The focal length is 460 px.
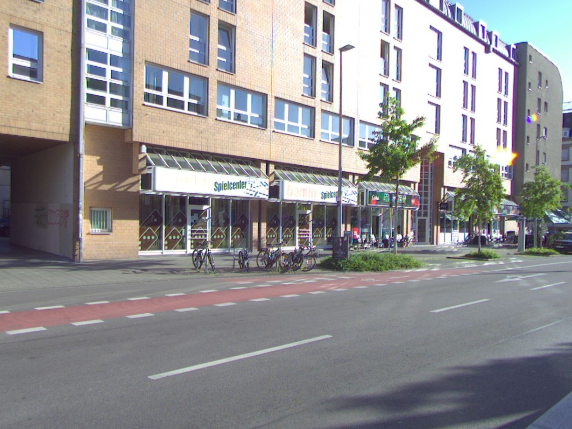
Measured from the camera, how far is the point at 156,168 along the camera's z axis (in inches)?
728

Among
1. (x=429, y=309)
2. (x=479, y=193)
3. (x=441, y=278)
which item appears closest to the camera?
(x=429, y=309)

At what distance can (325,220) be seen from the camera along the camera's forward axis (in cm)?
2892

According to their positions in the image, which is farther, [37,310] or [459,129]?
[459,129]

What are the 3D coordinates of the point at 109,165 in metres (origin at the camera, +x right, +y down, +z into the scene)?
(-7.17, -1.93, 18.20)

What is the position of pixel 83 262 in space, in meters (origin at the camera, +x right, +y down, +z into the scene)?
(-7.40, 1.69, 16.12)

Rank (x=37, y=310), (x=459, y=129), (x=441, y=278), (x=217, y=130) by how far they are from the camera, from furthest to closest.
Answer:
(x=459, y=129) → (x=217, y=130) → (x=441, y=278) → (x=37, y=310)

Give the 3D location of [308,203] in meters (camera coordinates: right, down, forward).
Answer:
(1.28, -0.60, 27.99)

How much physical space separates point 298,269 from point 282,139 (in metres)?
9.38

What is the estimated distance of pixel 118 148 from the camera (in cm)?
1849

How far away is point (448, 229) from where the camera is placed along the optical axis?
1853 inches

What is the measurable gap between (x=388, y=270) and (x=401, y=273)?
1.19 meters

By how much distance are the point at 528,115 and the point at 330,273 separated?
42.7m

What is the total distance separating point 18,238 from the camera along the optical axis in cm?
2098

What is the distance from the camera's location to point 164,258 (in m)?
18.9

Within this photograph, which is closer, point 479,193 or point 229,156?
point 229,156

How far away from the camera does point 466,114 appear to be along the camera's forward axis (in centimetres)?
4208

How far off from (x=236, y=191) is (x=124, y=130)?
578 centimetres

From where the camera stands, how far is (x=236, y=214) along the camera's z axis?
23735 millimetres

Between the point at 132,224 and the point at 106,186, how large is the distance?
6.24 ft

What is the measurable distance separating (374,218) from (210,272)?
78.8 feet

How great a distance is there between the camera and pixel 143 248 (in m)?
19.6
